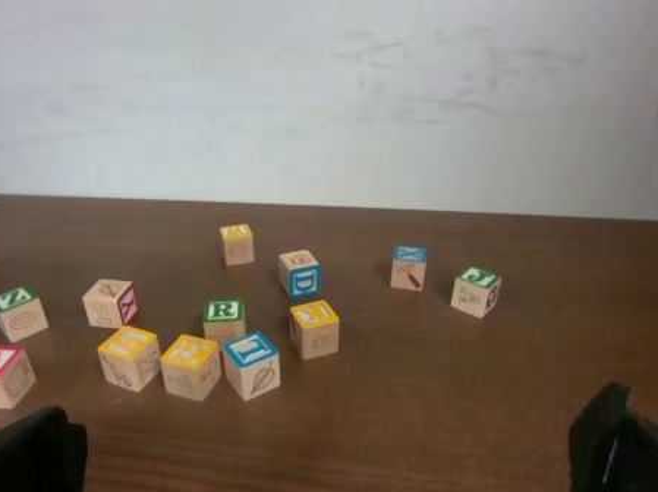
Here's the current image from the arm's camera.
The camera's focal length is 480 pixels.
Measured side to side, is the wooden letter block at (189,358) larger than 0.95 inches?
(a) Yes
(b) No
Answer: (a)
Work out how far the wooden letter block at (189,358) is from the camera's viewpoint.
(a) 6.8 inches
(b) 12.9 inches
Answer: (b)
